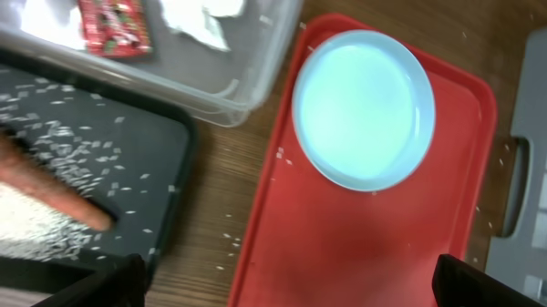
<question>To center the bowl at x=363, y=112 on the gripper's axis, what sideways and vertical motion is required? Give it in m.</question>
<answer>To center the bowl at x=363, y=112 on the tool axis, the gripper moves 0.086 m right and 0.029 m down.</answer>
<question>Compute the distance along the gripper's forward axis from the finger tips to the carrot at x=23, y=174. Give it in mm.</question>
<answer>Along the tool axis, the carrot at x=23, y=174 sits beyond the tool tip by 146 mm.</answer>
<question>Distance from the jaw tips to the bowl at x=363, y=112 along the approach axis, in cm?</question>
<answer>Only counting the approach direction, the bowl at x=363, y=112 is forward of the fingertip plane by 28.1 cm.</answer>
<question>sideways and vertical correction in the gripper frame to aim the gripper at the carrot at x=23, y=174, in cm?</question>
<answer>To center the carrot at x=23, y=174 on the tool axis, the gripper moves 22.6 cm left and 4.3 cm down.</answer>
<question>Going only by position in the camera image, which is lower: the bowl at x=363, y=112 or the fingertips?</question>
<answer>In the camera image, the fingertips appear lower than the bowl at x=363, y=112.</answer>
